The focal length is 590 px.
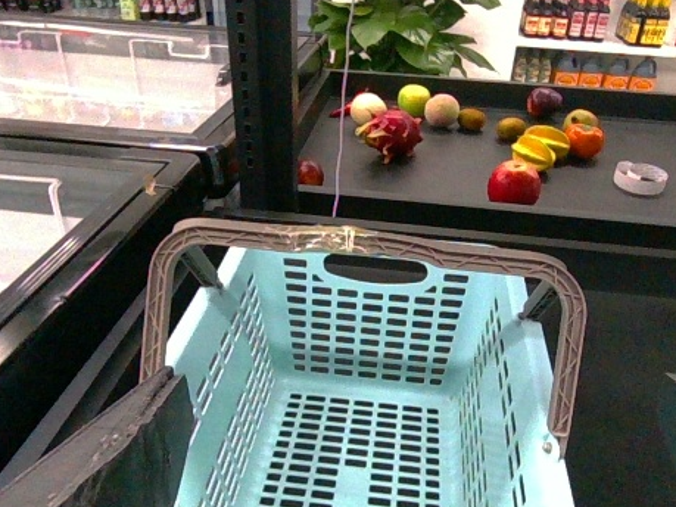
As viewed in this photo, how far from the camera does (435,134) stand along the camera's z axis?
1441mm

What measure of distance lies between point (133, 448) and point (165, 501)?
0.62 inches

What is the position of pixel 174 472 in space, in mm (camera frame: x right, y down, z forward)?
(-26, 35, 94)

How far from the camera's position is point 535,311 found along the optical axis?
18.78 inches

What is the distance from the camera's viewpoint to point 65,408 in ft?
1.87

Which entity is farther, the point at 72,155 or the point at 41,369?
the point at 72,155

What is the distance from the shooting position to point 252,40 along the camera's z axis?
31.23 inches

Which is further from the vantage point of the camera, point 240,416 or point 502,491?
point 240,416

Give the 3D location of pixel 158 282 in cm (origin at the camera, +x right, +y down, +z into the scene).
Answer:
(-12.1, 2.0, 40.3)

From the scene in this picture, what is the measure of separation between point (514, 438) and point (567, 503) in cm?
8.7

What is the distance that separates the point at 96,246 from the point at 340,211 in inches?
17.07

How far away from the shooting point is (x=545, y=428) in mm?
390

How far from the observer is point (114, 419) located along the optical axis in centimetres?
8.4

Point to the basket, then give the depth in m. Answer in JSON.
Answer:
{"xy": [380, 326], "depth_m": 0.654}

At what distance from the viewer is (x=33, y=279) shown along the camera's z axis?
611mm

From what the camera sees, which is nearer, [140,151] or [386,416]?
[386,416]

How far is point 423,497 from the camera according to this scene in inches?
22.35

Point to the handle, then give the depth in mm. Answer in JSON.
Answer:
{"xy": [365, 240], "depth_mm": 380}

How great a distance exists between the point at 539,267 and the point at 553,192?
873 millimetres
